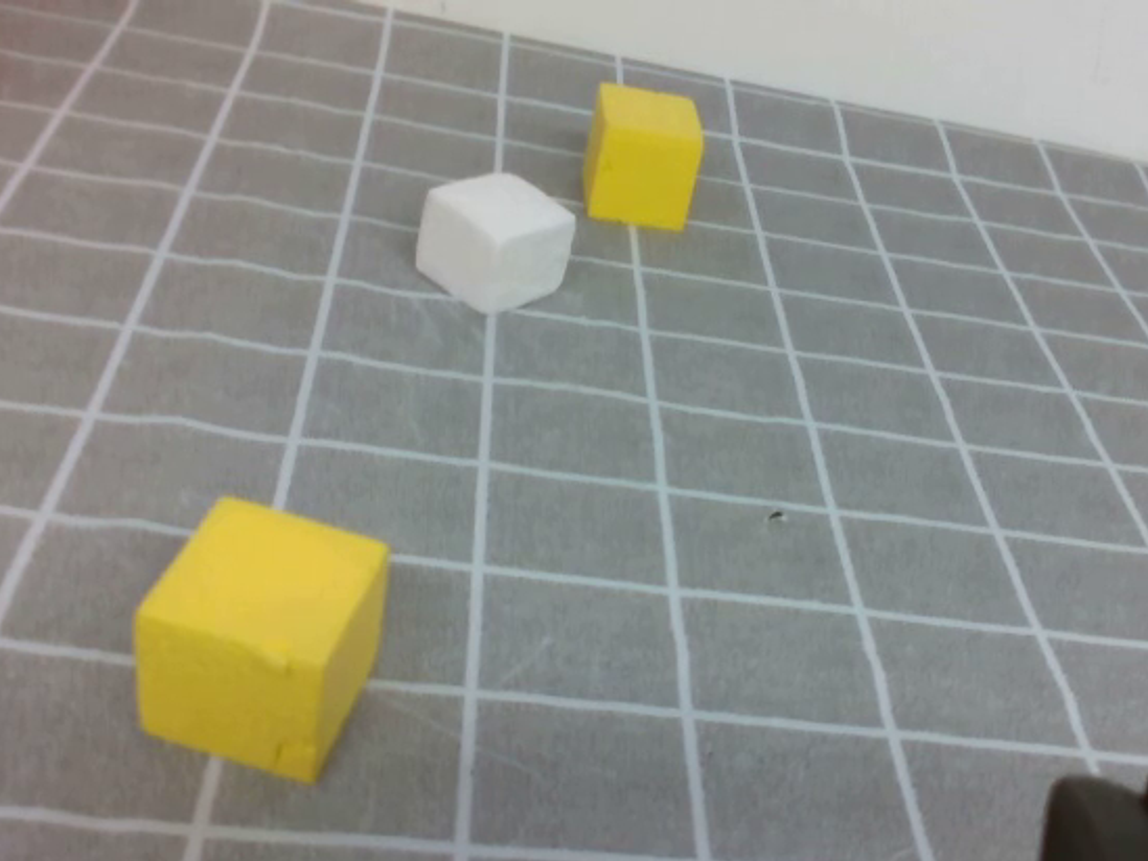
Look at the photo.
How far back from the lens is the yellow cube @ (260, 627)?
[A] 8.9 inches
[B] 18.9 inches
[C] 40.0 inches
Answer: A
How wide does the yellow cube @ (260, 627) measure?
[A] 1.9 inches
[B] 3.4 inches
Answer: A
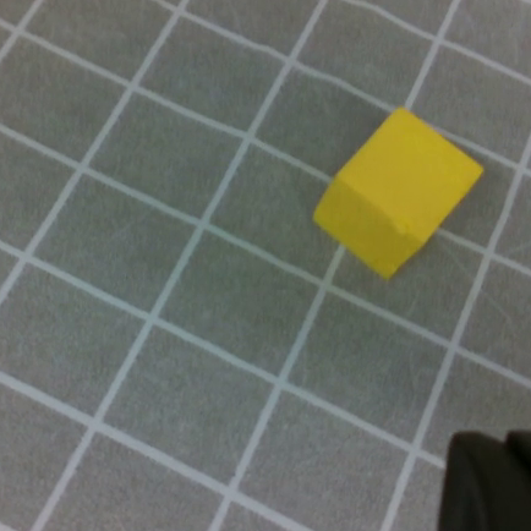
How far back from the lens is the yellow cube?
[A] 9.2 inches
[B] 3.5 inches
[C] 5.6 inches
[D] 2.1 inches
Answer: A
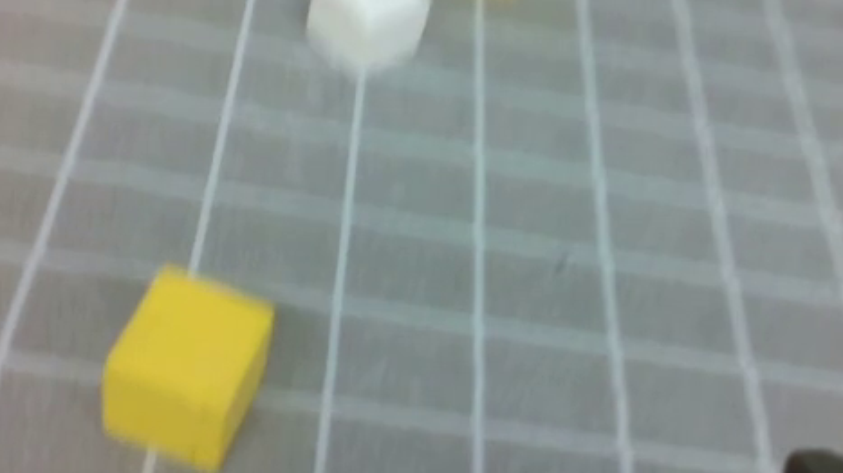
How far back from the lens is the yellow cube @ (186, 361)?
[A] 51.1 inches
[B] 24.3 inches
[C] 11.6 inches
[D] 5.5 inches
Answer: C
